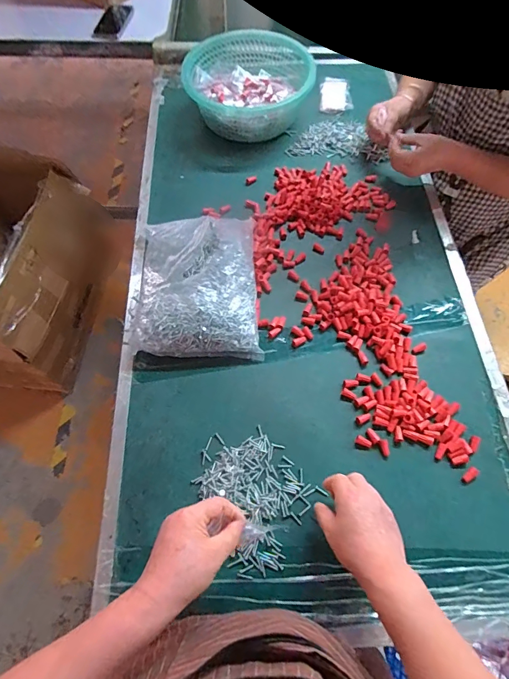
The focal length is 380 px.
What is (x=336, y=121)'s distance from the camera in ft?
2.897

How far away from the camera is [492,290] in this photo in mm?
1594

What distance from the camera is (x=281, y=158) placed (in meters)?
0.827

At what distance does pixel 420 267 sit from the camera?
0.705 meters

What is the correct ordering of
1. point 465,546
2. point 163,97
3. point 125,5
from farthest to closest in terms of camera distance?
point 125,5, point 163,97, point 465,546

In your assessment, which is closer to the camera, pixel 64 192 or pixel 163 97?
pixel 163 97

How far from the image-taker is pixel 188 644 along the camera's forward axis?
355mm

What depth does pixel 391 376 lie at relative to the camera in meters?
0.614

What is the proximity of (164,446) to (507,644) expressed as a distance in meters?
1.104

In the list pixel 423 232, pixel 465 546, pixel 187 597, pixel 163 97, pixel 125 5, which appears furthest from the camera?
pixel 125 5

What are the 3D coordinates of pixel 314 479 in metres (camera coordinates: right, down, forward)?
(0.084, 0.196, 0.540)

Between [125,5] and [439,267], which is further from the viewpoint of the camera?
[125,5]

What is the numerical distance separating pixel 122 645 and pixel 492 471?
1.653 feet

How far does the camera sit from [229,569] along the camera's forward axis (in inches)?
19.26

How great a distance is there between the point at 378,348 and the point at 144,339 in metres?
0.375

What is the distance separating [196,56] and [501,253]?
0.823m

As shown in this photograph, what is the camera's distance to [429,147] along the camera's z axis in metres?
0.709

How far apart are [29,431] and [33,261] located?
1.908ft

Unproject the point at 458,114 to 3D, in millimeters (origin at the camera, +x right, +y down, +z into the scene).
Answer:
(411, -452, 773)

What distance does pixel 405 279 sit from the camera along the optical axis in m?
0.694

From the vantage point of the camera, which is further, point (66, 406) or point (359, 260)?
point (66, 406)

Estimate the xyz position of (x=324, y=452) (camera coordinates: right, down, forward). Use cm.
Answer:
(10.1, 16.4, 55.7)

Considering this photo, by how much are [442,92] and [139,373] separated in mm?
827
